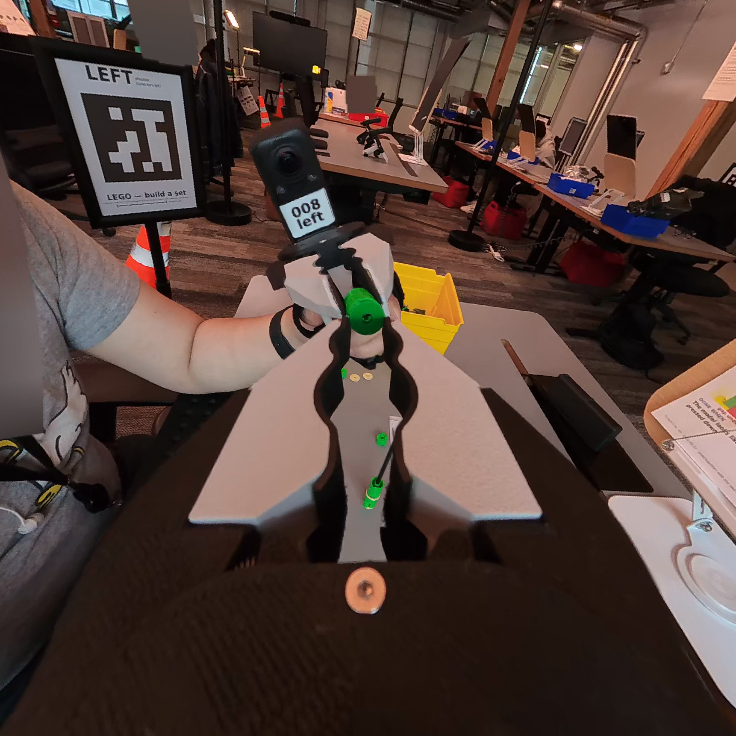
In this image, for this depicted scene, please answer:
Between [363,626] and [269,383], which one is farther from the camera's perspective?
[269,383]

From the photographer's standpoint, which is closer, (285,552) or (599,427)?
(285,552)

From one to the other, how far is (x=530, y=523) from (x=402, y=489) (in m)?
0.025

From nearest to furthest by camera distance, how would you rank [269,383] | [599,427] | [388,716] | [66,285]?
[388,716] → [269,383] → [66,285] → [599,427]

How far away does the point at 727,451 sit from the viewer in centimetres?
36.3

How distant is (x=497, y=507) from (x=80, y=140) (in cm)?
90.6

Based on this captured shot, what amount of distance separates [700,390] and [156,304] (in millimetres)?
660

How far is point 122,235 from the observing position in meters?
2.309

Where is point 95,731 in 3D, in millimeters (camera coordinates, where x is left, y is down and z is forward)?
(31, 41, 41)

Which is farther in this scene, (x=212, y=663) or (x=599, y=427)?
(x=599, y=427)

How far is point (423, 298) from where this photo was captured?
800mm

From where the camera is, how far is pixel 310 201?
0.889 feet

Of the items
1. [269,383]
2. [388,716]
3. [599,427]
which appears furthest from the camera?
[599,427]

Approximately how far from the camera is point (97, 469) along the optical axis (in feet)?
1.394

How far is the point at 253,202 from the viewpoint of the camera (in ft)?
10.800

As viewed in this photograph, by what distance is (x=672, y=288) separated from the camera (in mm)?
2359

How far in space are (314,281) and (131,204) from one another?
0.804 metres

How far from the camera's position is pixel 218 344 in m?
0.438

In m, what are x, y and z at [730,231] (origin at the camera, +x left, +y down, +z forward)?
(-2.604, -0.990, 2.395)

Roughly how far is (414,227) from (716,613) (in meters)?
3.637

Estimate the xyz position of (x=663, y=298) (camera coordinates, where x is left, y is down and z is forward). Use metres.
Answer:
(-2.236, -0.529, 2.554)

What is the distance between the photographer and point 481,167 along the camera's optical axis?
4.142 metres

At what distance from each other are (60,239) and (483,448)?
44.6 centimetres
